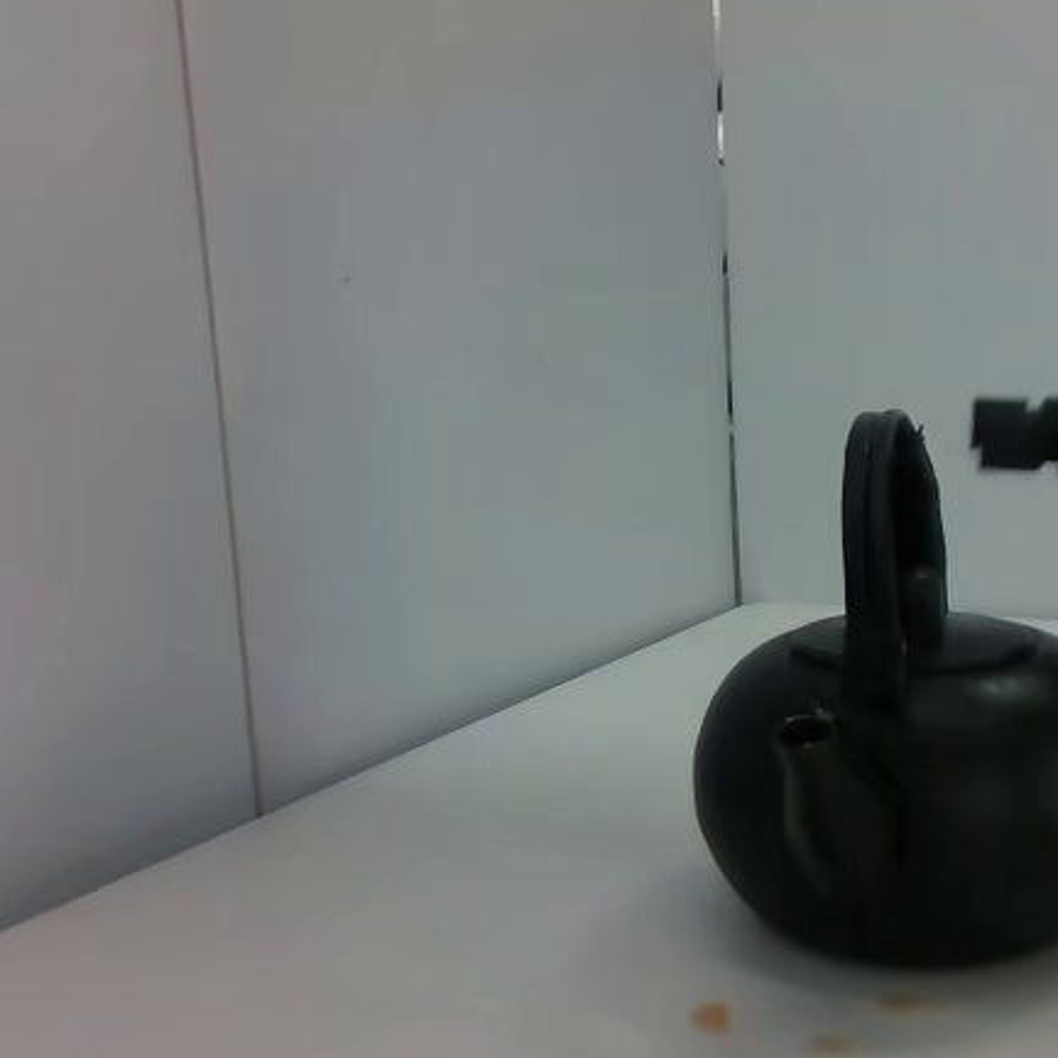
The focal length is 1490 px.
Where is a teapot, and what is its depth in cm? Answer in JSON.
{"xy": [926, 772], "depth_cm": 40.1}
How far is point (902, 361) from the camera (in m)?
0.858
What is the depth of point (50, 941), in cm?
49.6
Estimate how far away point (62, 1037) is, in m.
0.427
